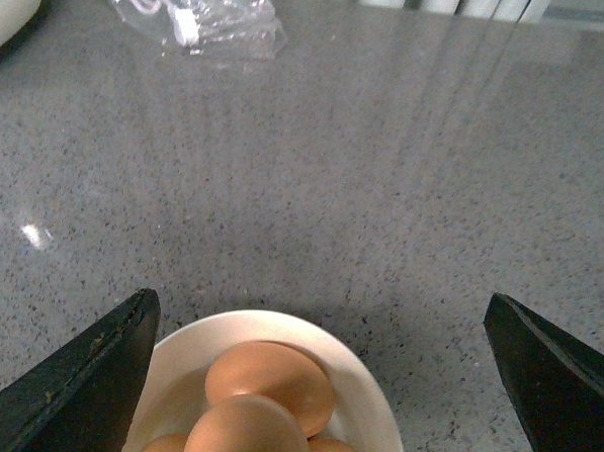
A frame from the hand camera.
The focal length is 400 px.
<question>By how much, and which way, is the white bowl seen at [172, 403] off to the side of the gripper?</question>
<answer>About 2.2in left.</answer>
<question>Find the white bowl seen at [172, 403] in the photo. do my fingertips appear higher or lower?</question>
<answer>In the photo, the fingertips appear higher than the white bowl seen at [172, 403].</answer>
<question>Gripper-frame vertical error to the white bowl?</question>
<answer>3.4in down in the wrist view.</answer>
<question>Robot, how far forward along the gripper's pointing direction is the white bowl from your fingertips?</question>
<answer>Approx. 1.3in.</answer>
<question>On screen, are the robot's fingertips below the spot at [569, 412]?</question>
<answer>No.</answer>
